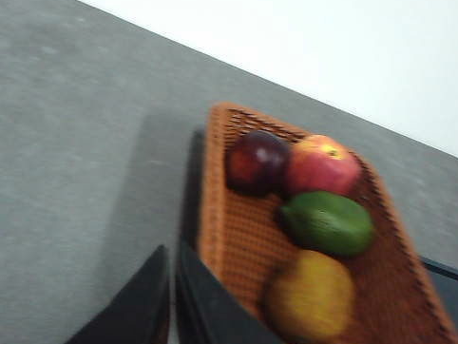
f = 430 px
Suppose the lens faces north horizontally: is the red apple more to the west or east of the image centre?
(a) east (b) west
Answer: (a)
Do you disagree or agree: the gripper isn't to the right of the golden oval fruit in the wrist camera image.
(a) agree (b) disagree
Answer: (a)
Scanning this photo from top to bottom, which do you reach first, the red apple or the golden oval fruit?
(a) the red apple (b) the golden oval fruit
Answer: (a)
